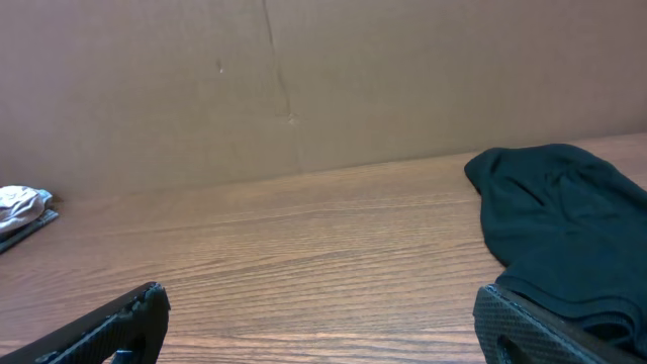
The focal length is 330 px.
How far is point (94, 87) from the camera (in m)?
0.601
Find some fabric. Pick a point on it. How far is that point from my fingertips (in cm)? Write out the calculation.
Where the fingertips would meet: pixel (319, 301), depth ≈ 9.5 cm
Fabric: pixel (23, 200), depth ≈ 60.1 cm
Forward = object depth - fingertip depth = 60.1 - 9.5 = 50.6 cm
Right of the fingertips ≈ -54.9 cm
Down from the fingertips ≈ 0.2 cm
Distance = √(forward² + right² + down²) = √(50.6² + (-54.9)² + 0.2²) = 74.7 cm
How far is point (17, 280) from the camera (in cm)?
48.4
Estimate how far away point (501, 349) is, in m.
0.082
